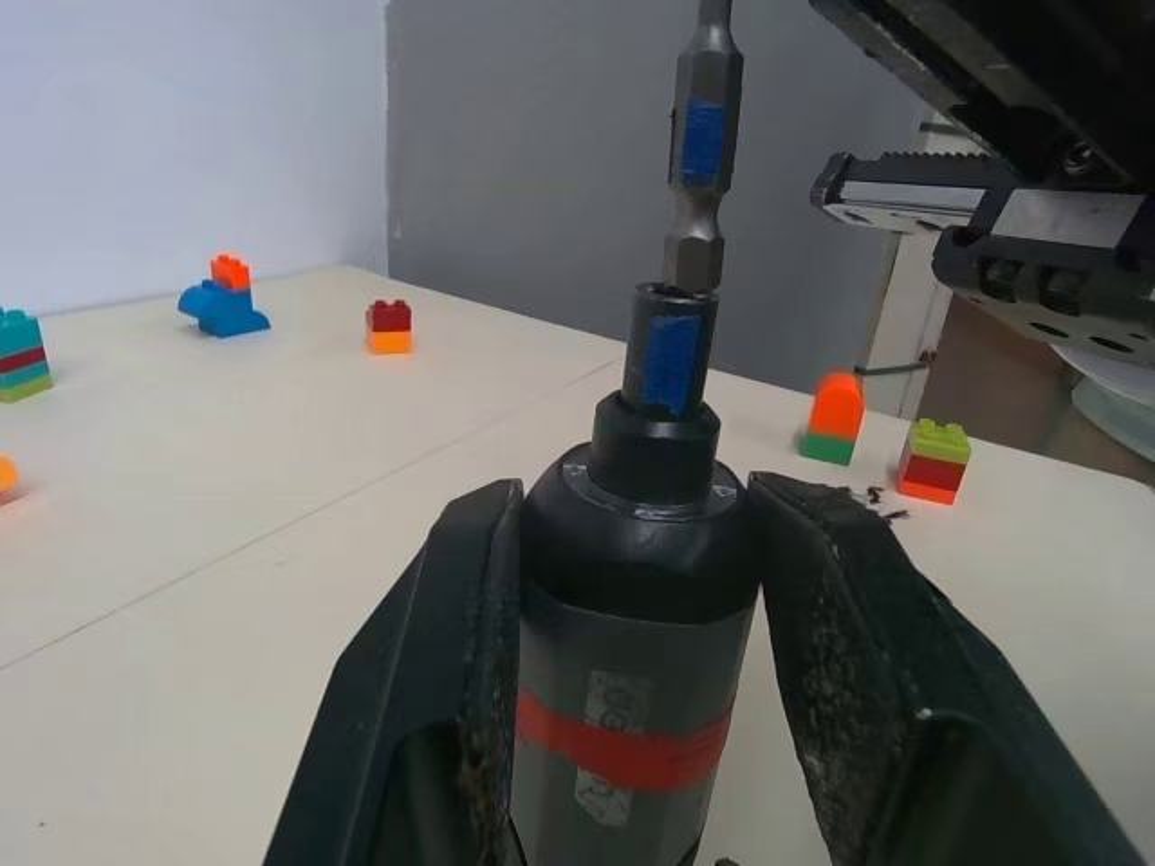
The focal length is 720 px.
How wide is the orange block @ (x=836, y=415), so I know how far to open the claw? About 3.1 cm.
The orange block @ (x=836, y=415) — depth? About 46.5 cm.
